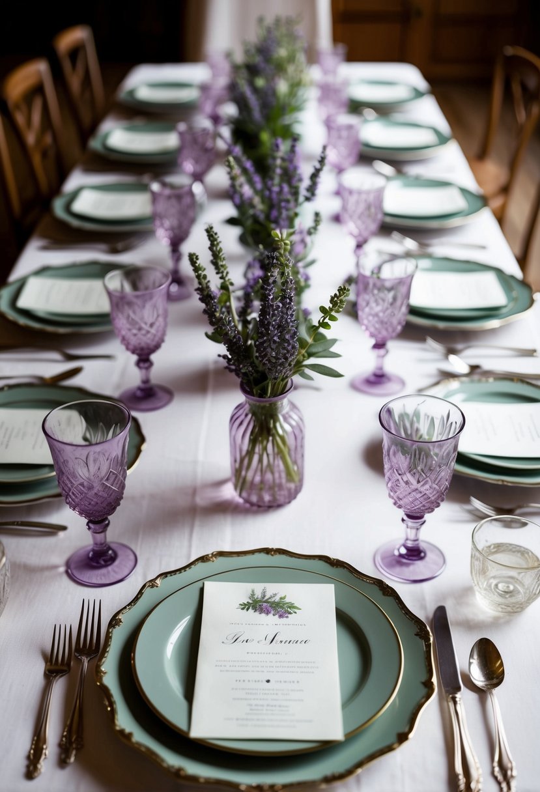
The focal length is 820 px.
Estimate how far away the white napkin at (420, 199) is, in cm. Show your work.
Opposite edges: (383, 198), (468, 203)
Real size: about 20.0 cm
Apparent size = sqrt((468 - 383)^2 + (203 - 198)^2) = 85 px
Distance from the camera = focal length * real size / apparent size = 820 * 20.0 / 85 = 192.9 cm
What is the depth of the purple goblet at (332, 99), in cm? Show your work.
Opposite edges: (324, 77), (324, 121)
Real size: about 13.0 cm
Apparent size = 121 - 77 = 44 px
Distance from the camera = focal length * real size / apparent size = 820 * 13.0 / 44 = 242.3 cm
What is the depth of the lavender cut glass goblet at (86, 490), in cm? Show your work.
Opposite edges: (86, 400), (93, 587)
Real size: about 22.3 cm
Apparent size = sqrt((93 - 86)^2 + (587 - 400)^2) = 187 px
Distance from the camera = focal length * real size / apparent size = 820 * 22.3 / 187 = 97.8 cm
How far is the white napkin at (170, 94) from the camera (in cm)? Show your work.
Opposite edges: (132, 93), (199, 93)
Real size: about 22.6 cm
Apparent size = 199 - 132 = 67 px
Distance from the camera = focal length * real size / apparent size = 820 * 22.6 / 67 = 276.6 cm
